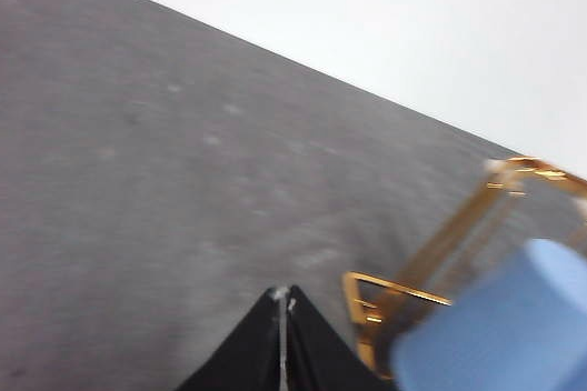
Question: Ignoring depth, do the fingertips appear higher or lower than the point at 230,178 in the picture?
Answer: lower

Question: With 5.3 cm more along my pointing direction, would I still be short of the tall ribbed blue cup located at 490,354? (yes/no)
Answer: yes

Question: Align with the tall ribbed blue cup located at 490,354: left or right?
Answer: right

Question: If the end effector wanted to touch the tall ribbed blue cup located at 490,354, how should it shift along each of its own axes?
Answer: 10.9 cm right, 10.9 cm down, 11.5 cm forward

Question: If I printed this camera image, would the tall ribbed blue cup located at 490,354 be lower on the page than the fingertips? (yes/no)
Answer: yes

